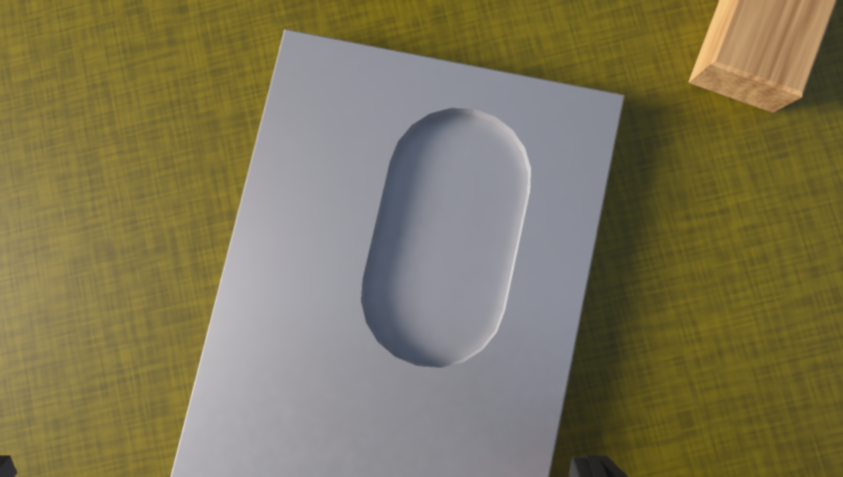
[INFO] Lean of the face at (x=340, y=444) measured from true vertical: 90°
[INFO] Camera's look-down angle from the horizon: 84°
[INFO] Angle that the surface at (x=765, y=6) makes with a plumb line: 90°
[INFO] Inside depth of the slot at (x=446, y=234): 0.5 cm
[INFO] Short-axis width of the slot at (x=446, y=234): 3.7 cm
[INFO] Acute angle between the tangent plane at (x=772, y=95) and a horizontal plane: 90°
